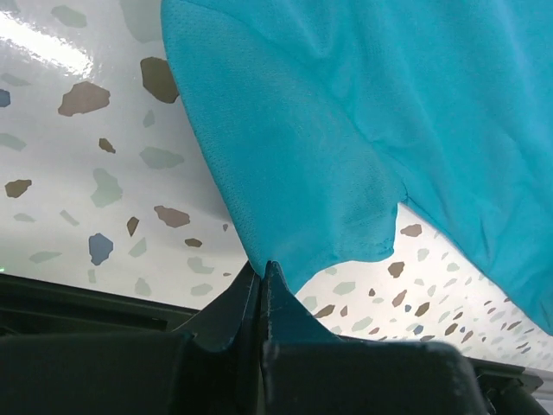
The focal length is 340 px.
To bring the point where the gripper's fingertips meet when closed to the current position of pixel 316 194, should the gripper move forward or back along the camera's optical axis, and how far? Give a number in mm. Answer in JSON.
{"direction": "forward", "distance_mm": 57}

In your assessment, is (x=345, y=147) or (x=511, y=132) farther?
(x=511, y=132)

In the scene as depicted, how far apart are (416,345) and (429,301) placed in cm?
32.2

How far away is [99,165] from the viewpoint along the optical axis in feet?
0.53

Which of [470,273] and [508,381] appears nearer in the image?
[470,273]

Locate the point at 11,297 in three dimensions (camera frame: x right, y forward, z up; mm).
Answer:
(-146, 180, -47)

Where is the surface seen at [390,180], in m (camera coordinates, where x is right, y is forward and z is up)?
(0.070, 0.220, 0.020)

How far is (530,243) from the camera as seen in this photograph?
1.032 feet

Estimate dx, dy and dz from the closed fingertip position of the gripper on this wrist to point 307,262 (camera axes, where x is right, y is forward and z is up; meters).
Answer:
(0.025, 0.076, -0.010)

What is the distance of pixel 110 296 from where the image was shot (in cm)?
20.5

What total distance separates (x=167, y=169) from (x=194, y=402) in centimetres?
14.6

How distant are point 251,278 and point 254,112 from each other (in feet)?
0.29

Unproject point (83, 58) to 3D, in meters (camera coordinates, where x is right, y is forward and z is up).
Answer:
(-0.082, 0.138, 0.063)

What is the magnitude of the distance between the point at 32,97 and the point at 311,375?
0.17m

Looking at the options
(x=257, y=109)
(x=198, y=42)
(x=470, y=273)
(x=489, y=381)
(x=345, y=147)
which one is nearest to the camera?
(x=198, y=42)

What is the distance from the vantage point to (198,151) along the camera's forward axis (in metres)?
0.17

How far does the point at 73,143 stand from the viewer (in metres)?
0.15

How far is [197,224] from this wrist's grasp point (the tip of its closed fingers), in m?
0.07

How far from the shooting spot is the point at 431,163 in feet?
0.74

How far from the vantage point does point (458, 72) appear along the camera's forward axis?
201 millimetres

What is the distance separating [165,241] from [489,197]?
0.24 metres

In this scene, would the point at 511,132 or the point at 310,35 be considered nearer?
the point at 310,35

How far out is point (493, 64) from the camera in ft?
0.66

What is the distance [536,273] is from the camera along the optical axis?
1.145 feet

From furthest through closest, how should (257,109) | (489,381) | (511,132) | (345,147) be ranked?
(489,381) → (511,132) → (345,147) → (257,109)

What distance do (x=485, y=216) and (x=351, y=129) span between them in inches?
6.12

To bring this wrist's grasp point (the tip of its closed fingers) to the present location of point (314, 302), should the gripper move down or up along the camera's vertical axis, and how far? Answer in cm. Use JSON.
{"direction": "down", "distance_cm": 4.8}
